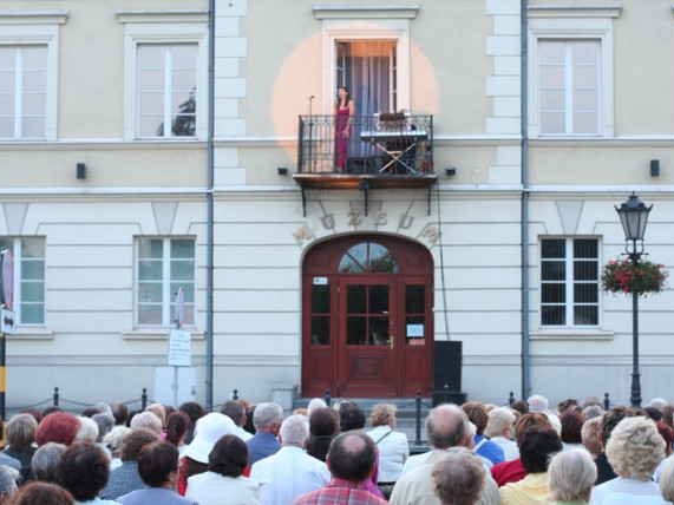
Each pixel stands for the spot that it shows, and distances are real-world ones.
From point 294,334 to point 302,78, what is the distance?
5203mm

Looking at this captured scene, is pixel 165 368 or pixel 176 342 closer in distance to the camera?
pixel 176 342

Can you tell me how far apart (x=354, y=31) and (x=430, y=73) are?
5.82ft

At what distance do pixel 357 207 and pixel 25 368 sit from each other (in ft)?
24.8

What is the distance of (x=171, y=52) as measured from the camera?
22.9 meters

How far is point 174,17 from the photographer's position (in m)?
22.6

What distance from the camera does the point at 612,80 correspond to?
72.7ft

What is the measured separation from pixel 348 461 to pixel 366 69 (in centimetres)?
1755

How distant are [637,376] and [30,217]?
41.8 feet

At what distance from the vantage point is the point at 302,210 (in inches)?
876

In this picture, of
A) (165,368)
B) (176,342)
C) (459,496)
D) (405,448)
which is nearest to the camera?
(459,496)

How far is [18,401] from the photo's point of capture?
2255cm

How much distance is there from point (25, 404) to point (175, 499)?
16.8 meters

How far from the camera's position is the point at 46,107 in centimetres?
2276

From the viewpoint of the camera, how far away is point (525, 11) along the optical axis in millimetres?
22282

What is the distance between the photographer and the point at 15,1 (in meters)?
22.8

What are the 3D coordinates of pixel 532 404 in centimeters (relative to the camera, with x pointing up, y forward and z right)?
(-170, 1230, 219)

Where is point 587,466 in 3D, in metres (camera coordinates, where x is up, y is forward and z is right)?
(-1.23, 6.32, 1.44)

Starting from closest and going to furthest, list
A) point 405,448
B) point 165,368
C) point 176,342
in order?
1. point 405,448
2. point 176,342
3. point 165,368

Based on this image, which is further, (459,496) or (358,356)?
(358,356)

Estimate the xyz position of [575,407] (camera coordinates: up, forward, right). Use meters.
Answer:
(-1.74, 12.34, 2.68)

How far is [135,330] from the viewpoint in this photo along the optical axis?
22.4 metres

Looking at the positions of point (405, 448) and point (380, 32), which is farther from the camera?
point (380, 32)
